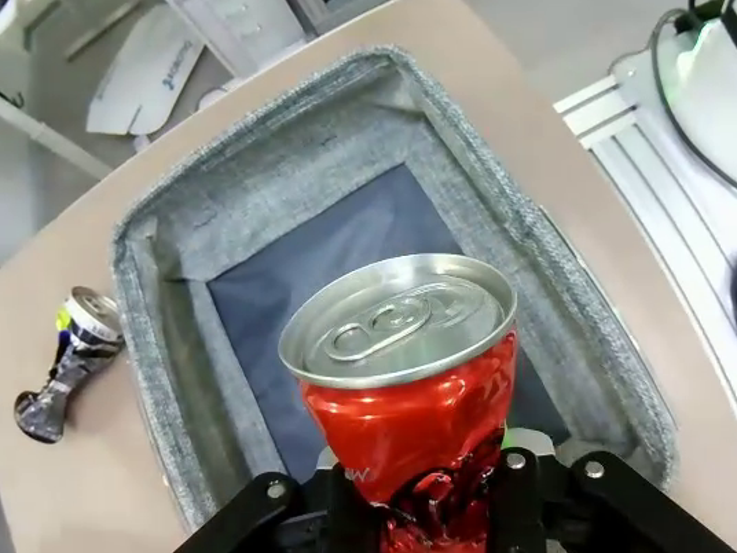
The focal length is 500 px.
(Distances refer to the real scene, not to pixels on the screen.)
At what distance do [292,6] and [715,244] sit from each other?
1.32m

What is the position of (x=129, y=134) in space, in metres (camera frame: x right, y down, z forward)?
(-0.811, -0.489, 1.520)

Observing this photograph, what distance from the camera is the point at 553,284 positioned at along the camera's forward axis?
0.754ft

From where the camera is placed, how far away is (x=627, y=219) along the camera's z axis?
288 millimetres

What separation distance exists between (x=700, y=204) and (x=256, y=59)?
1.39 meters

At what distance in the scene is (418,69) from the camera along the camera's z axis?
259 mm

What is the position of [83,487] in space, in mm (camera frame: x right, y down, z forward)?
(-238, 178, 344)

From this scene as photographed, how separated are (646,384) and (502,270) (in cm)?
11.4

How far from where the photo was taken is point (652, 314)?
268 millimetres

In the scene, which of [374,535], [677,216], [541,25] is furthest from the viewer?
[541,25]

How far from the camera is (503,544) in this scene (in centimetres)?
7.9

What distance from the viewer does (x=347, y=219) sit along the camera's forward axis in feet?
1.07

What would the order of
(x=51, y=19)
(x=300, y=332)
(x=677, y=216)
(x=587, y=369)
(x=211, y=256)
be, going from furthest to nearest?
1. (x=51, y=19)
2. (x=677, y=216)
3. (x=211, y=256)
4. (x=587, y=369)
5. (x=300, y=332)

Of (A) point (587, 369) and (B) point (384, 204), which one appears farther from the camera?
(B) point (384, 204)

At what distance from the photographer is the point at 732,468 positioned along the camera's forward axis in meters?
0.23

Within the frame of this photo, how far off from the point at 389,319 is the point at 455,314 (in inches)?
0.55

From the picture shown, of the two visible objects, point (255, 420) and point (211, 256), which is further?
point (211, 256)

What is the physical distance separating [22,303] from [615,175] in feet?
1.97

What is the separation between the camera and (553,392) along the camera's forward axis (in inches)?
10.38

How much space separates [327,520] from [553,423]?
0.20 metres

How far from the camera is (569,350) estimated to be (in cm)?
26.1

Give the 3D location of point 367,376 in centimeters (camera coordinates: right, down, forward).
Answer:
(0.0, 1.8, 9.0)

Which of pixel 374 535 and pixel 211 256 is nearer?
pixel 374 535
